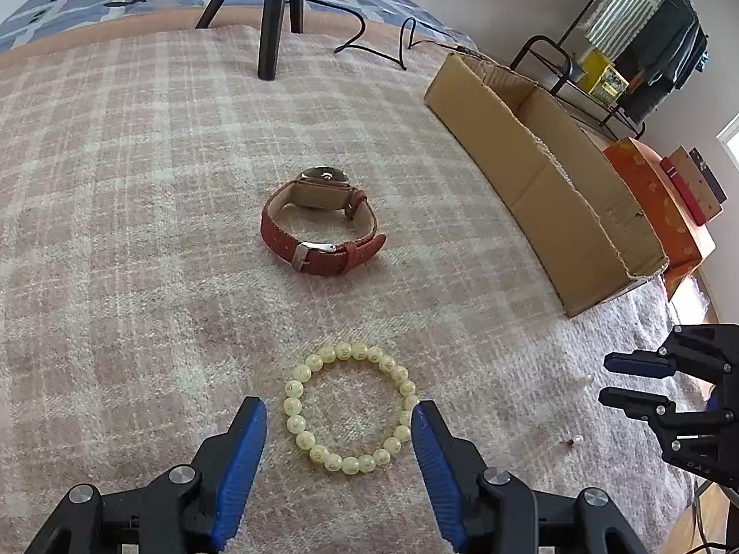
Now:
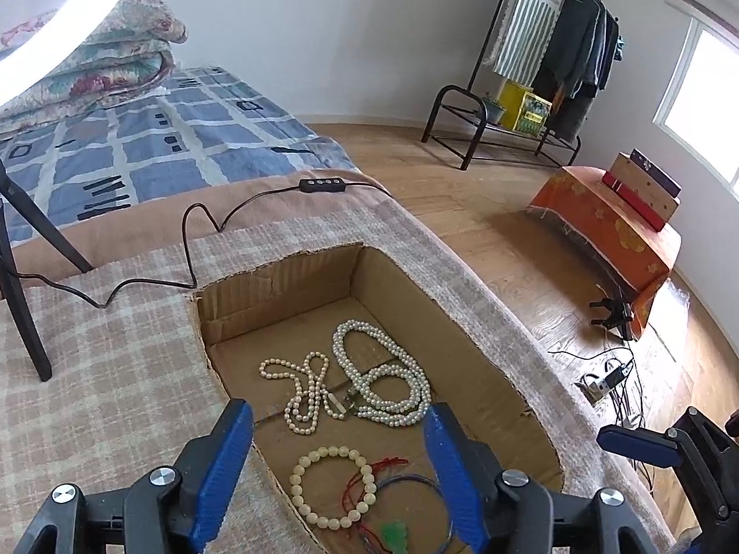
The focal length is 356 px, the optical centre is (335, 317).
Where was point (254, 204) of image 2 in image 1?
[429, 45]
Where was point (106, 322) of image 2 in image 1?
[336, 61]
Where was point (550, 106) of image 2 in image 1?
[627, 85]
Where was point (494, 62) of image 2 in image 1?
[587, 29]
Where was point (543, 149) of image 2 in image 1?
[609, 122]
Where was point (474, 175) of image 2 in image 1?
hidden
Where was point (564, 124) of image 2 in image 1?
[635, 106]
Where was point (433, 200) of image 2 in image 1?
hidden
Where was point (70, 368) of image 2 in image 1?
[307, 75]
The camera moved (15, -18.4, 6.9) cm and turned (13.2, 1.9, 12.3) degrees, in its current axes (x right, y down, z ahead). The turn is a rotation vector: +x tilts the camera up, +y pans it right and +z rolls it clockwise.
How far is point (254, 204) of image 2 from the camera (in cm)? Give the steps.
Match in image 1: (429, 45)
Lens distortion: too large to triangulate
Estimated depth ≈ 43.0 cm
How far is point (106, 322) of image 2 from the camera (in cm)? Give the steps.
Match in image 1: (336, 61)
Lens distortion: too large to triangulate
Estimated depth ≈ 27.3 cm
